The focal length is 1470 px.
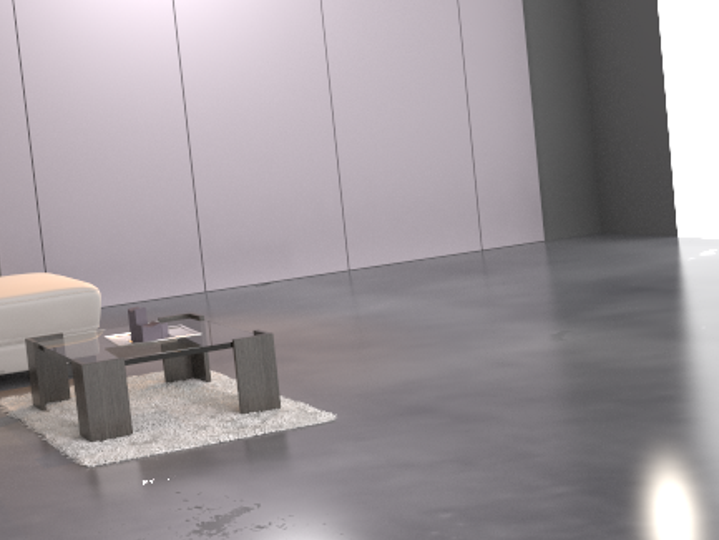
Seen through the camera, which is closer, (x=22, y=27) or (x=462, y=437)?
(x=462, y=437)

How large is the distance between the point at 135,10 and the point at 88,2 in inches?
11.7

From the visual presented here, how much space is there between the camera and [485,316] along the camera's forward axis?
7033 millimetres

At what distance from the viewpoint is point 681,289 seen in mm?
7271

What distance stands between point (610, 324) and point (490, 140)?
379cm

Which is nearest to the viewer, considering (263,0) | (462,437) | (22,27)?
(462,437)

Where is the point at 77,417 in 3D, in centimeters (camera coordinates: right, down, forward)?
(-105, 55, 543)

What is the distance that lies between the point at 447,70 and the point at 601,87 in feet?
3.73

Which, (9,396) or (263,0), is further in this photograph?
(263,0)

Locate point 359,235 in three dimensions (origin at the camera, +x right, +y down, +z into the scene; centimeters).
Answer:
(0, -23, 967)

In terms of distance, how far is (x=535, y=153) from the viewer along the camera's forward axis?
1020 cm

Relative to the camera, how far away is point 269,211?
9.40m

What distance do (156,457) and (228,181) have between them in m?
4.72

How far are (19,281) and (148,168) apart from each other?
2380 millimetres

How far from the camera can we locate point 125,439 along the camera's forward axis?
195 inches

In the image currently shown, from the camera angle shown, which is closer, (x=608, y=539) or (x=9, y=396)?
(x=608, y=539)

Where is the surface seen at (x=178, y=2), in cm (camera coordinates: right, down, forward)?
(-113, -166, 906)

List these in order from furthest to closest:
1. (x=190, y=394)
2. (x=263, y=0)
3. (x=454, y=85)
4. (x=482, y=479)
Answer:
(x=454, y=85), (x=263, y=0), (x=190, y=394), (x=482, y=479)

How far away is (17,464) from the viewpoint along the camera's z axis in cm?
479

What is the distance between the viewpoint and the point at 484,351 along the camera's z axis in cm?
607

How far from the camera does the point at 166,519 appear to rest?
3.94m

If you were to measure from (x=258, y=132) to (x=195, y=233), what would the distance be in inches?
30.3

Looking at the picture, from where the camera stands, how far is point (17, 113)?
28.5 ft
